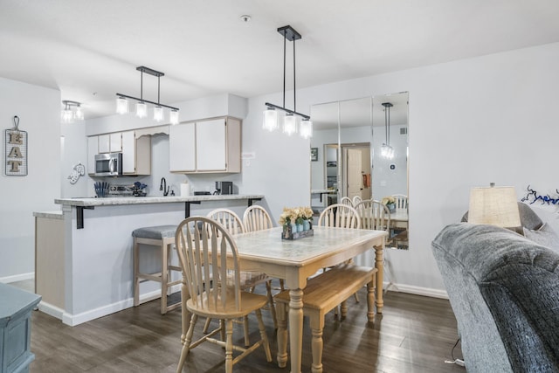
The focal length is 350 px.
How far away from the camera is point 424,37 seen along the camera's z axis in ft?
9.71

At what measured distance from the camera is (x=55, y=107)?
4.59 metres

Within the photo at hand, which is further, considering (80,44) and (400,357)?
(80,44)

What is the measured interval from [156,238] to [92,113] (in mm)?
3983

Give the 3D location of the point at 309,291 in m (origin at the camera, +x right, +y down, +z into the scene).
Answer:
(0.20, 0.71, 2.39)

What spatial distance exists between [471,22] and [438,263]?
203 cm

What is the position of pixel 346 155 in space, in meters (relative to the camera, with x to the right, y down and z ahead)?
(0.82, -0.37, 4.30)

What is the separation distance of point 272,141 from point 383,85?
1589 mm

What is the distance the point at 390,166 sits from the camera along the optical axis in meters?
3.93

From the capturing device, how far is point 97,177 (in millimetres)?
6785

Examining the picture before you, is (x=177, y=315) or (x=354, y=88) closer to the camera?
(x=177, y=315)

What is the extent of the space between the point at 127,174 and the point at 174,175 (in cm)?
88

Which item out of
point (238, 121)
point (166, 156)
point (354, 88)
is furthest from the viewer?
point (166, 156)

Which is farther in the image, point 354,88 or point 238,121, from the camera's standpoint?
point 238,121

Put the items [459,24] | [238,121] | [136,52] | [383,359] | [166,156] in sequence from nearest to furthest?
[383,359]
[459,24]
[136,52]
[238,121]
[166,156]

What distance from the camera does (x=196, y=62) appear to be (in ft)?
11.7

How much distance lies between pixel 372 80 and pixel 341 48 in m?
0.94

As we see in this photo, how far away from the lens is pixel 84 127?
21.8 ft

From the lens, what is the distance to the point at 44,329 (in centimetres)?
281

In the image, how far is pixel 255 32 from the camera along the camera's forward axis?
286cm

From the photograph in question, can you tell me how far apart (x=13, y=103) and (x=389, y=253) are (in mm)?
4756

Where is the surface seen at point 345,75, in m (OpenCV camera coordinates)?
(0.75, -1.26, 4.00)

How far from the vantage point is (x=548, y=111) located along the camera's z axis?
313 centimetres
